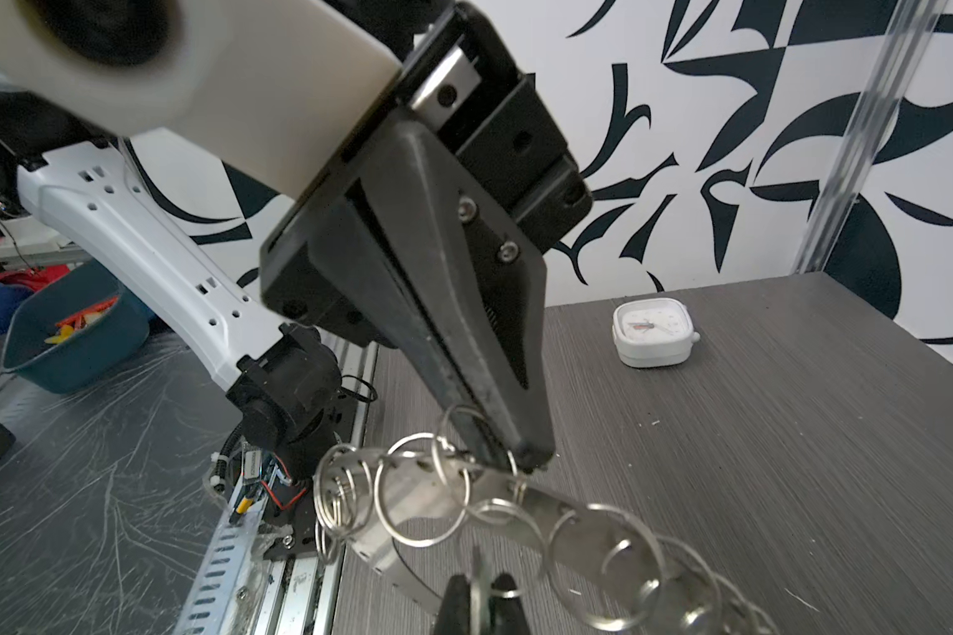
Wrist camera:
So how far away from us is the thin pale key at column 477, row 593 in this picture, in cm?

The range from the camera to the thin pale key at column 477, row 593 is 8.3 centimeters.

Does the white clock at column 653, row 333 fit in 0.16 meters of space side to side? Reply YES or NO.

YES.

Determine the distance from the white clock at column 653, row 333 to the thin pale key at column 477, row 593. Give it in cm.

The estimated distance from the thin pale key at column 477, row 593 to the white clock at column 653, row 333 is 49.9 centimeters.

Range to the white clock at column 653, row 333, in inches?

From the viewpoint of this photo, the white clock at column 653, row 333 is 20.7 inches away.

